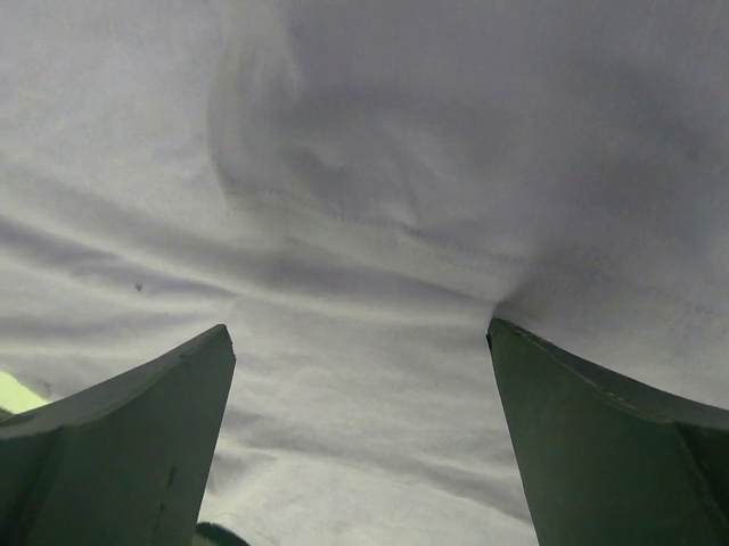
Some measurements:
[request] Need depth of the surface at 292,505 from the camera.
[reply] approx. 25.1 centimeters
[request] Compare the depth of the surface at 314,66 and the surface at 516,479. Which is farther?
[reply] the surface at 516,479
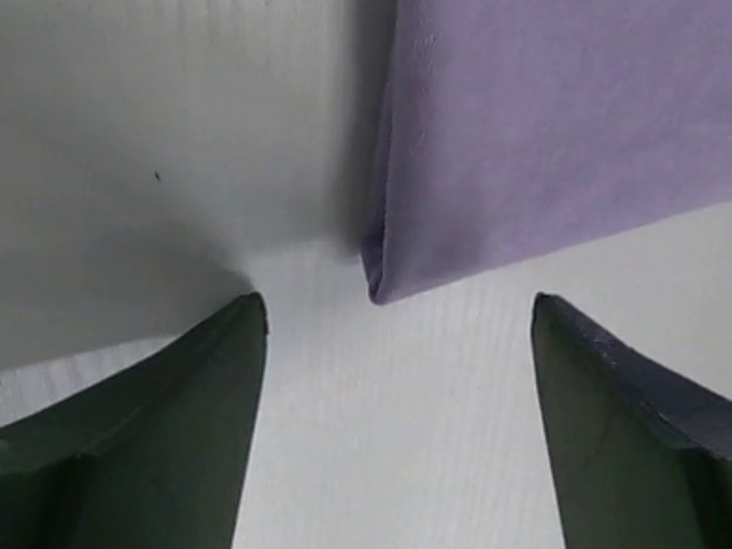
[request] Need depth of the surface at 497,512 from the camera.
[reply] approx. 24.4 centimeters
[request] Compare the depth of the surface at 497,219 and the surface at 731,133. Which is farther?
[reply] the surface at 731,133
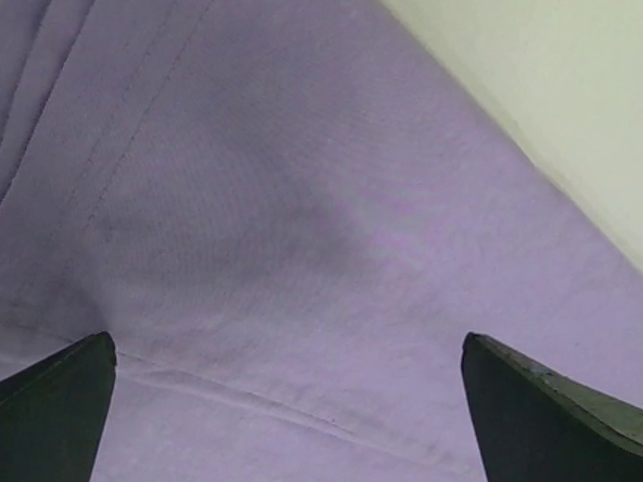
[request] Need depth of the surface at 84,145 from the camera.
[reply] approx. 13.3 centimeters
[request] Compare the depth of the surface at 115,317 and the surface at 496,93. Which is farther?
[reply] the surface at 496,93
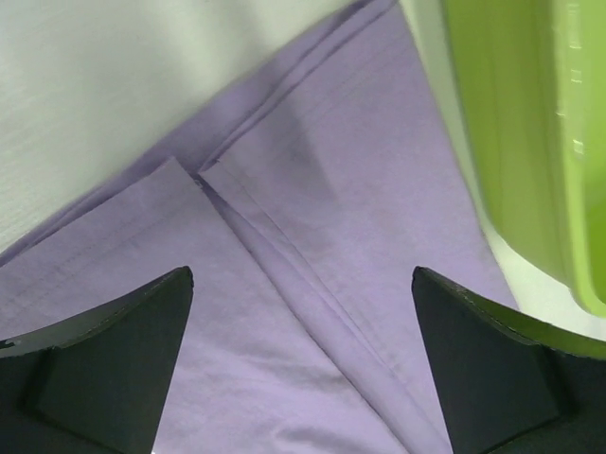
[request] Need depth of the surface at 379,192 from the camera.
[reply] approx. 21.5 centimeters
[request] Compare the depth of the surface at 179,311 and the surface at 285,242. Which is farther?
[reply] the surface at 285,242
